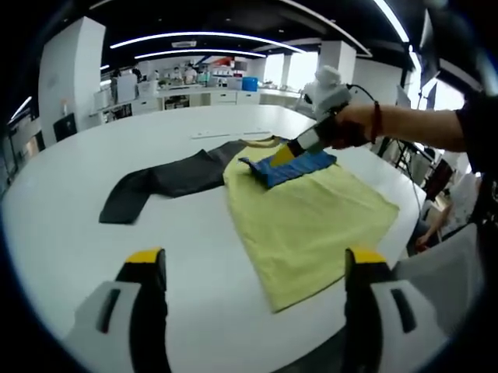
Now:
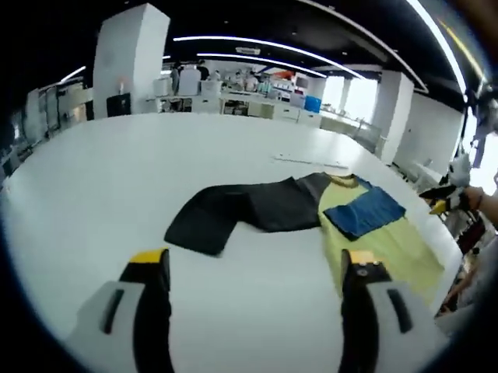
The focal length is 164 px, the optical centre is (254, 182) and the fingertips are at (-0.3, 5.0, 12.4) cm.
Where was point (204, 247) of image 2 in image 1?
[123, 219]
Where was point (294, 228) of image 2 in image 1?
[199, 190]
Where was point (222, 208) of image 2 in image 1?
[136, 187]
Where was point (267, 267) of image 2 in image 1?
[171, 224]
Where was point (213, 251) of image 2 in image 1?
[128, 220]
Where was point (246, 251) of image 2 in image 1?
[157, 215]
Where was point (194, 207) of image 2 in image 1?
[119, 191]
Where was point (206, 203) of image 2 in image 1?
[128, 186]
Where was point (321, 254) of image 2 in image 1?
[223, 207]
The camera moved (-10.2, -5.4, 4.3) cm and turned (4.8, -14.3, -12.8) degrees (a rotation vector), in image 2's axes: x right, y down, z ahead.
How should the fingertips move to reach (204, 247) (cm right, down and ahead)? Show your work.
In image 1: (123, 219)
Lens distortion: too large to triangulate
Depth ≈ 20.6 cm
Right of the camera ≈ -6.8 cm
Down from the camera ≈ 9.0 cm
Offset = (right, down, depth) − fingertips = (-6.8, 9.0, 20.6) − (-0.3, 5.0, 12.4) = (-6.5, 4.0, 8.2) cm
Between the fingers? no
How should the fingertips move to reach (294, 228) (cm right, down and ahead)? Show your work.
In image 1: (199, 190)
Lens distortion: too large to triangulate
Depth ≈ 26.5 cm
Right of the camera ≈ 6.8 cm
Down from the camera ≈ 7.9 cm
Offset = (right, down, depth) − fingertips = (6.8, 7.9, 26.5) − (-0.3, 5.0, 12.4) = (7.1, 2.9, 14.1) cm
Between the fingers? no
